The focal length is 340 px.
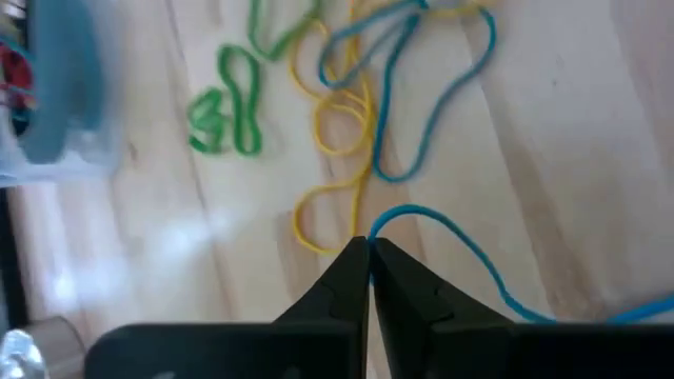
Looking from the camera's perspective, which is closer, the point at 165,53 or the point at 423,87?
the point at 423,87

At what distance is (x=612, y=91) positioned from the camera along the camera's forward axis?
120mm

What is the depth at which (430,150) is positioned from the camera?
15.4cm

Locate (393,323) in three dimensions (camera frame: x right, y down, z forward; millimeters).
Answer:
(12, 31, 80)

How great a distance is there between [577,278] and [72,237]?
0.416 metres

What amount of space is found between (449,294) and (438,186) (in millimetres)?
91

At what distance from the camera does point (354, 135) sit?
173 mm

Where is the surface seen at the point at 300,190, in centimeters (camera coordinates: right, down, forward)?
(-2.2, -0.2, 19.2)

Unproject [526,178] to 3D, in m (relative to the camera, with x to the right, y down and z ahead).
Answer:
(0.074, -0.006, 0.136)

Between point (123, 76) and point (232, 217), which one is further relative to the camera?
point (123, 76)

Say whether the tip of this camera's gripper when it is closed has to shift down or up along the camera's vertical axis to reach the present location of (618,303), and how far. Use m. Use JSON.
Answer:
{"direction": "down", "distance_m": 0.021}

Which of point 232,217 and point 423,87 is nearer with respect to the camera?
point 423,87

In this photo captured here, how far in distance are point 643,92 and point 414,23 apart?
0.091 metres

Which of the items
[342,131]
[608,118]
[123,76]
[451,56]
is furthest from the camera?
[123,76]

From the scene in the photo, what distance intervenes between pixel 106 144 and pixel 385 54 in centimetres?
26.3

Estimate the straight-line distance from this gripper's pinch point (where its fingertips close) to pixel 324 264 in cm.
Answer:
8.2

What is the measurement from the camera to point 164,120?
0.826 feet

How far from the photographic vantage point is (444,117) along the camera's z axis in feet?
0.493

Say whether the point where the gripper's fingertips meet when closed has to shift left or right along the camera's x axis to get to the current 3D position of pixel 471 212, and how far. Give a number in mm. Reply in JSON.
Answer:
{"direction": "right", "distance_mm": 46}

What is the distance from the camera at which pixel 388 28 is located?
0.161m

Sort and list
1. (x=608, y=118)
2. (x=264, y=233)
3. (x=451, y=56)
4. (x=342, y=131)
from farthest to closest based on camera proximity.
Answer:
(x=264, y=233)
(x=342, y=131)
(x=451, y=56)
(x=608, y=118)

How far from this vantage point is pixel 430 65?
0.152 meters

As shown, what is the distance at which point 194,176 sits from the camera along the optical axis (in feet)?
0.780

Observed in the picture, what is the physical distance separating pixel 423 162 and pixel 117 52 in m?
0.273

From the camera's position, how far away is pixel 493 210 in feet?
0.467

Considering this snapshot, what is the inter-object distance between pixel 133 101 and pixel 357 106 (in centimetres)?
20.4

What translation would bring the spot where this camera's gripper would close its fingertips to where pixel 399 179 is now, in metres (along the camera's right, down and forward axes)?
(0.018, -0.025, 0.053)
